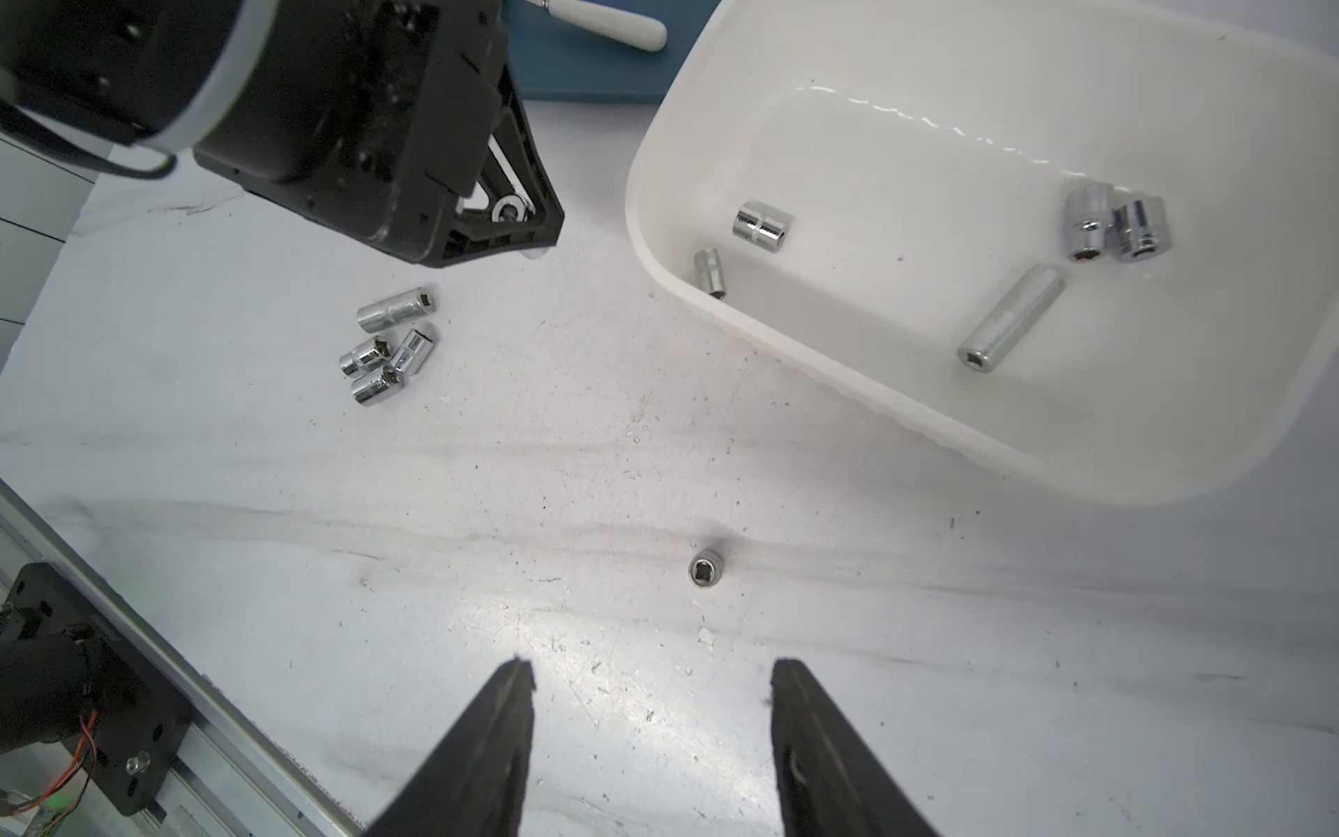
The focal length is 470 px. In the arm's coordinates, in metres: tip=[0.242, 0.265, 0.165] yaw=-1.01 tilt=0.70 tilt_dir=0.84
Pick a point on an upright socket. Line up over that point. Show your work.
Upright socket: pixel (702, 570)
Spot straight below the gripper: (722, 588)
Error right in the image: about -0.008 m
Error up in the image: about 0.010 m
Image right, in the arm's axes = (cos(yaw), sin(yaw)) = (cos(-1.01), sin(-1.01)) = (0.532, -0.847)
Image up, in the arm's axes = (-sin(yaw), cos(yaw)) = (0.847, 0.532)
Move = error right * image right + error up * image up = -0.008 * (0.532, -0.847) + 0.010 * (0.847, 0.532) = (0.004, 0.012) m
Target = tip + move = (0.242, 0.265) + (0.004, 0.012) = (0.246, 0.277) m
Length of the move = sqrt(0.004^2 + 0.012^2) = 0.013 m
Already lined up (within 0.02 m)? 0.013 < 0.02, so yes
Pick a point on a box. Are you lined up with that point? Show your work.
Box: pixel (876, 210)
Spot straight below the gripper: (722, 588)
Error right in the image: about 0.085 m
Error up in the image: about 0.183 m
Image right, in the arm's axes = (cos(yaw), sin(yaw)) = (cos(-1.01), sin(-1.01)) = (0.532, -0.847)
Image up, in the arm's axes = (-sin(yaw), cos(yaw)) = (0.847, 0.532)
Move = error right * image right + error up * image up = 0.085 * (0.532, -0.847) + 0.183 * (0.847, 0.532) = (0.200, 0.025) m
Target = tip + move = (0.242, 0.265) + (0.200, 0.025) = (0.442, 0.290) m
Length of the move = sqrt(0.200^2 + 0.025^2) = 0.202 m
Lined up (within 0.02 m)? 0.202 >= 0.02, so no
